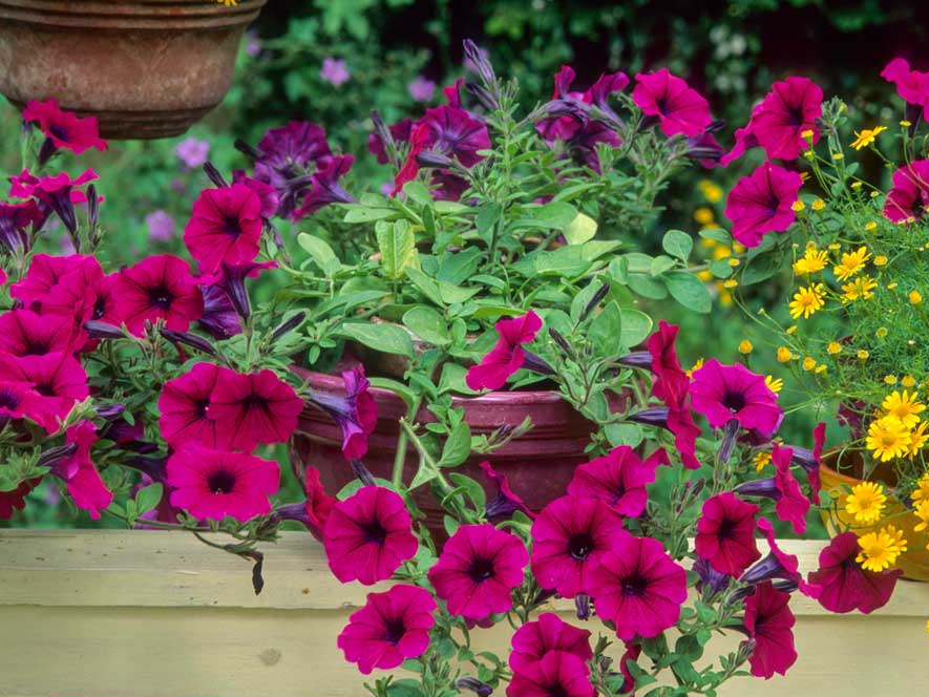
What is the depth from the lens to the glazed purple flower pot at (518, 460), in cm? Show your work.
Edges: (293, 435), (586, 460)
Actual size across the line of sight ≈ 20.5 cm
Size in pixels = √((586 - 293)² + (460 - 435)²) = 294 px
Focal length ≈ 5170 px
Depth = focal length · actual size / size in pixels = 5170 · 20.5 / 294 = 360.5 cm
